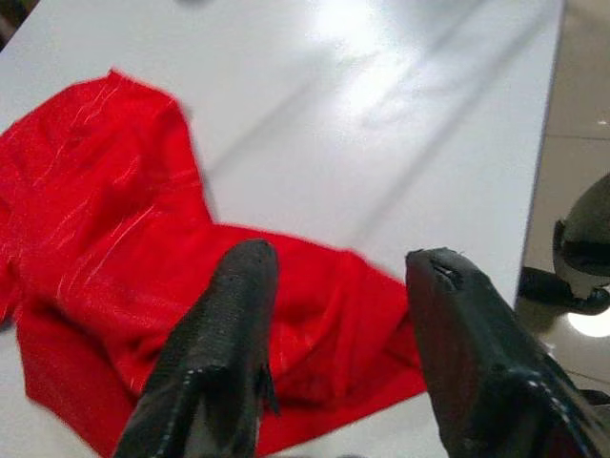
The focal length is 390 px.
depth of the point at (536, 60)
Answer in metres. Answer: 0.24 metres
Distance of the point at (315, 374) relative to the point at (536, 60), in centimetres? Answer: 23 centimetres
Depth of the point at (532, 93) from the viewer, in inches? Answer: 9 inches
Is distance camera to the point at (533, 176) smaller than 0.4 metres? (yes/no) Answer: yes
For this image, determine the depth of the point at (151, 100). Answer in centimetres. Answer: 33 centimetres
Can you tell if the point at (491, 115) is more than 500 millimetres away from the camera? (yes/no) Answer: no
